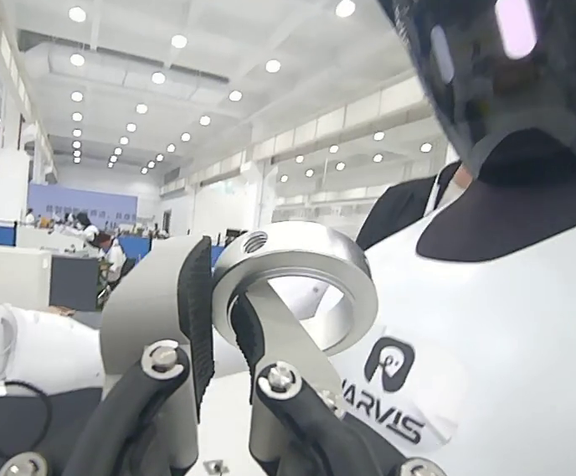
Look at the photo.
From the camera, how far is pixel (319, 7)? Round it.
5.9m

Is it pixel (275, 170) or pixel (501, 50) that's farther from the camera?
Pixel (275, 170)

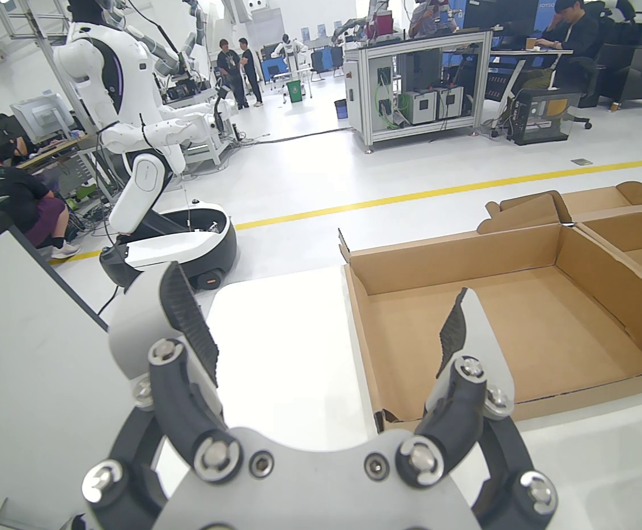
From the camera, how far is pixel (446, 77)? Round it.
3.3m

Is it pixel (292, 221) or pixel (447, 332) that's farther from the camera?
Pixel (292, 221)

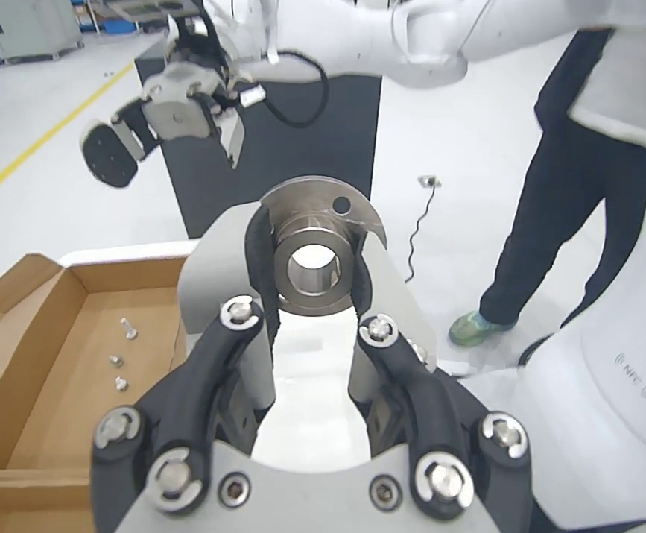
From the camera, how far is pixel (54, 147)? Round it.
2.5m

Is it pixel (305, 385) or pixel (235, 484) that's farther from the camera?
Pixel (305, 385)

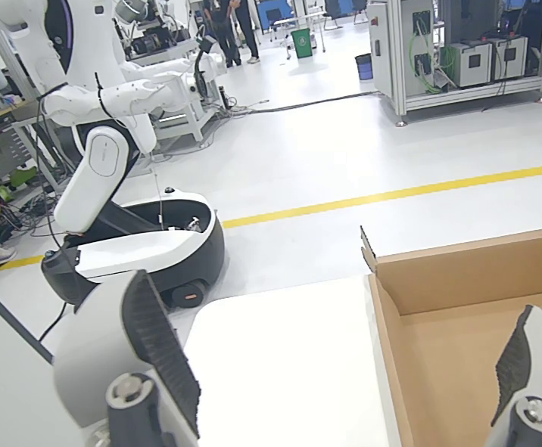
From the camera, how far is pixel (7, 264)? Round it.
2.6m

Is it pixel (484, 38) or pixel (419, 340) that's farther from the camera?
Pixel (484, 38)

